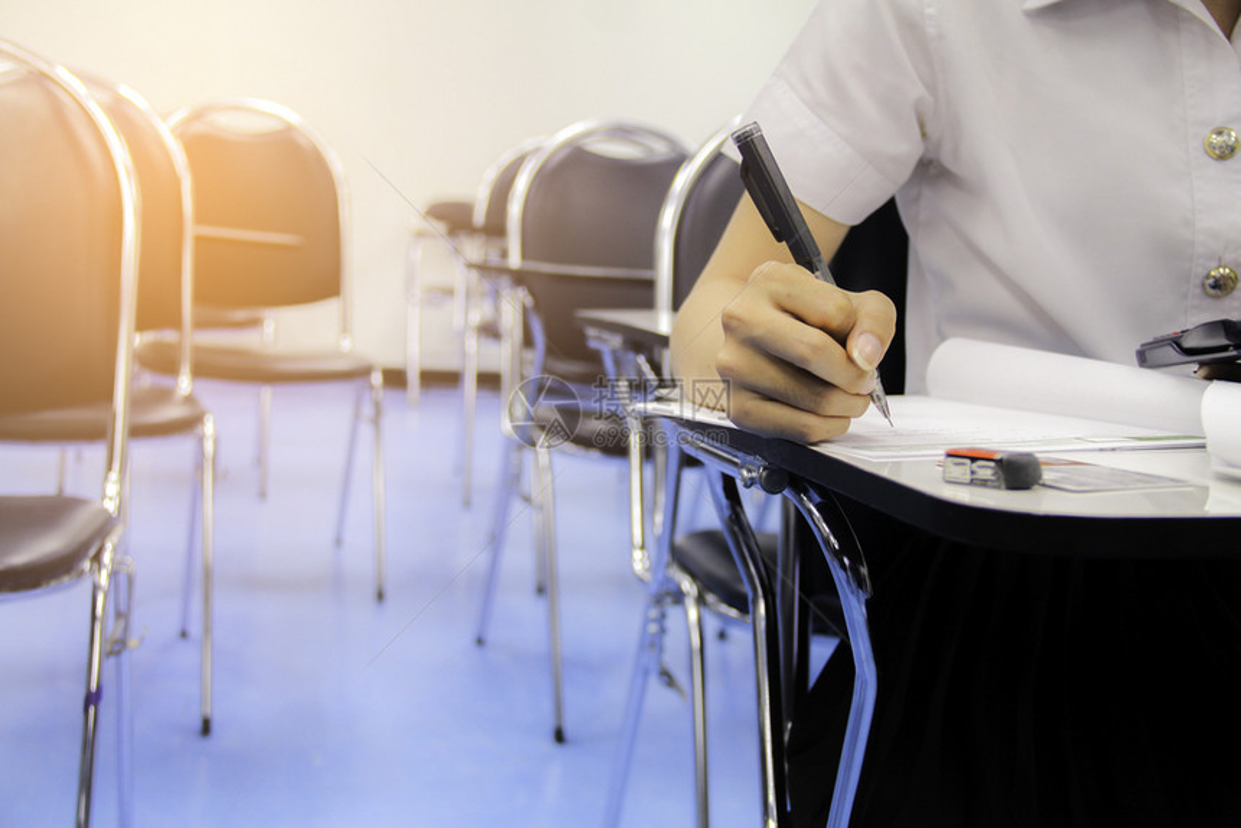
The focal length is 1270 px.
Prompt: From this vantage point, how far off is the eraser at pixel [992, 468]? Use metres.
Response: about 0.501 metres

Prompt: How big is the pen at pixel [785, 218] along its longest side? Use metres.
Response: about 0.156 metres

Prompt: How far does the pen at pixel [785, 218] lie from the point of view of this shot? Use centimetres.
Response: about 60.2 centimetres

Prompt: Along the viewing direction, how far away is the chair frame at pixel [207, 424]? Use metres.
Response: about 1.374 metres

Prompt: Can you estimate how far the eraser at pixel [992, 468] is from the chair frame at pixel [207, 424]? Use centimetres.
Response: about 105.6 centimetres

